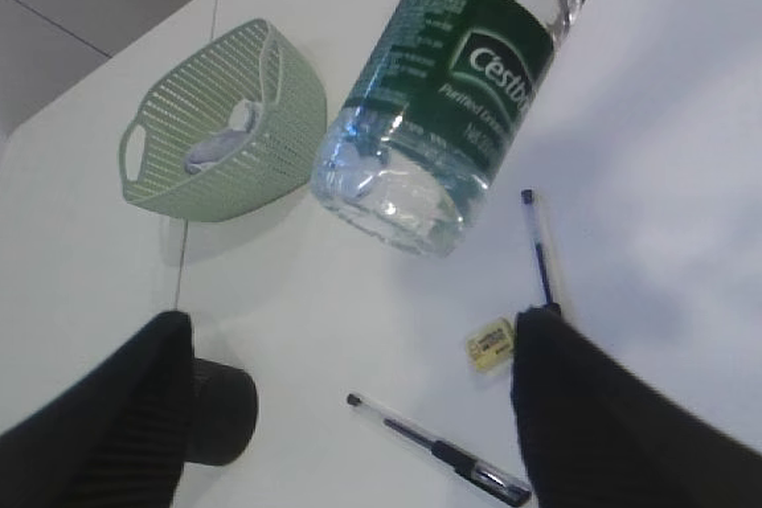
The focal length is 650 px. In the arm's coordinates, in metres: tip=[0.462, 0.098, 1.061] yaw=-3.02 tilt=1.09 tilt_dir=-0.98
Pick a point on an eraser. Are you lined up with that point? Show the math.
Eraser: pixel (488, 344)
Going straight down, the gripper lands at: (750, 499)
Error right in the image ≈ -0.120 m
Error up in the image ≈ 0.095 m
Image right, in the arm's axes = (cos(yaw), sin(yaw)) = (cos(-3.02), sin(-3.02)) = (-0.993, -0.121)
Image up, in the arm's axes = (-sin(yaw), cos(yaw)) = (0.121, -0.993)
Move = error right * image right + error up * image up = -0.120 * (-0.993, -0.121) + 0.095 * (0.121, -0.993) = (0.131, -0.080) m
Goal = tip + move = (0.462, 0.098) + (0.131, -0.080) = (0.593, 0.018) m
Distance to move = sqrt(0.131^2 + (-0.080)^2) = 0.153 m
Lined up (within 0.02 m)? 0.153 >= 0.02, so no
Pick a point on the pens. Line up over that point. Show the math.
Pens: pixel (446, 451)
Going straight down, the gripper lands at: (750, 499)
Error right in the image ≈ -0.160 m
Error up in the image ≈ 0.035 m
Image right, in the arm's axes = (cos(yaw), sin(yaw)) = (cos(-3.02), sin(-3.02)) = (-0.993, -0.121)
Image up, in the arm's axes = (-sin(yaw), cos(yaw)) = (0.121, -0.993)
Move = error right * image right + error up * image up = -0.160 * (-0.993, -0.121) + 0.035 * (0.121, -0.993) = (0.163, -0.015) m
Goal = tip + move = (0.462, 0.098) + (0.163, -0.015) = (0.625, 0.083) m
Distance to move = sqrt(0.163^2 + (-0.015)^2) = 0.164 m
Lined up already (within 0.02 m)? 0.164 >= 0.02, so no
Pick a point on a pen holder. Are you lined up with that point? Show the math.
Pen holder: pixel (222, 414)
Going straight down, the gripper lands at: (750, 499)
Error right in the image ≈ -0.348 m
Error up in the image ≈ 0.077 m
Image right, in the arm's axes = (cos(yaw), sin(yaw)) = (cos(-3.02), sin(-3.02)) = (-0.993, -0.121)
Image up, in the arm's axes = (-sin(yaw), cos(yaw)) = (0.121, -0.993)
Move = error right * image right + error up * image up = -0.348 * (-0.993, -0.121) + 0.077 * (0.121, -0.993) = (0.355, -0.034) m
Goal = tip + move = (0.462, 0.098) + (0.355, -0.034) = (0.817, 0.064) m
Distance to move = sqrt(0.355^2 + (-0.034)^2) = 0.357 m
Lined up (within 0.02 m)? 0.357 >= 0.02, so no
